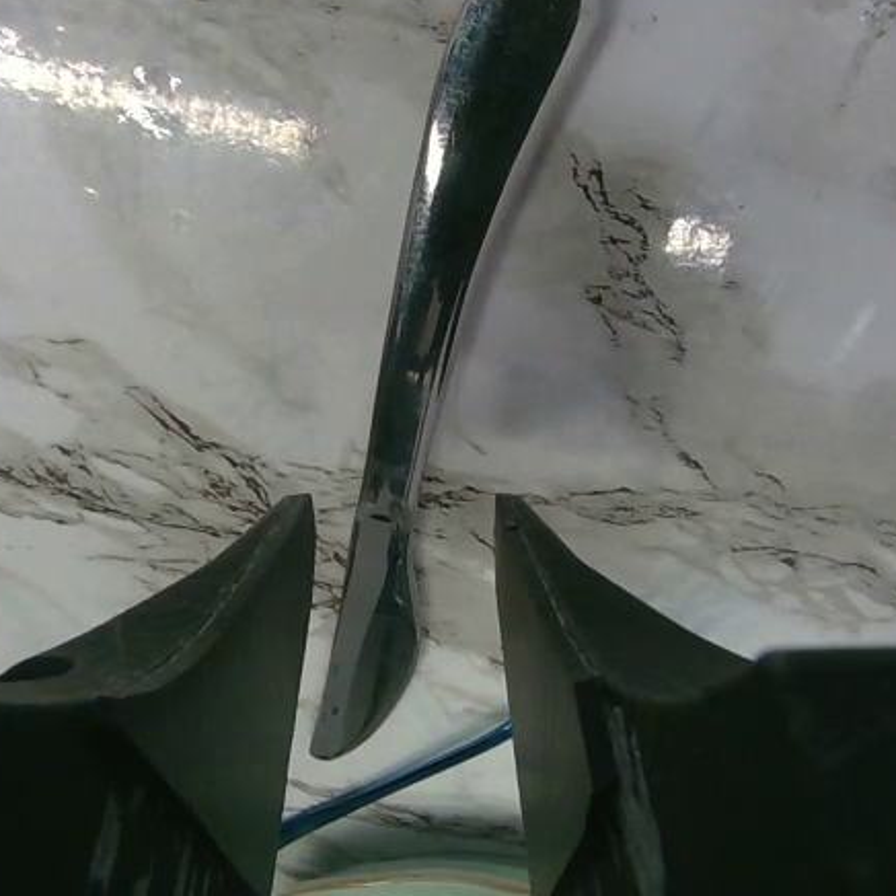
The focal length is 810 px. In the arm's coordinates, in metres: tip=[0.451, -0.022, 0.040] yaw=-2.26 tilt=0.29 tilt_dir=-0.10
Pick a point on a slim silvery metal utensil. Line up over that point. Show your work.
Slim silvery metal utensil: pixel (523, 31)
Going straight down, the gripper lands at: (420, 448)
Gap right in the image ≈ 0.017 m
Gap up in the image ≈ 0.080 m
Image right, in the arm's axes = (cos(yaw), sin(yaw)) = (cos(-2.26), sin(-2.26)) = (-0.636, -0.772)
Image up, in the arm's axes = (-sin(yaw), cos(yaw)) = (0.772, -0.636)
Move = gap right · image right + gap up · image up = 0.017 · (-0.636, -0.772) + 0.080 · (0.772, -0.636) = (0.051, -0.064) m
Target = tip + move = (0.451, -0.022) + (0.051, -0.064) = (0.502, -0.086) m
Length of the move = √(0.051² + (-0.064)²) = 0.082 m
Lined up before moving (within 0.02 m)? 0.082 ≥ 0.02, so no
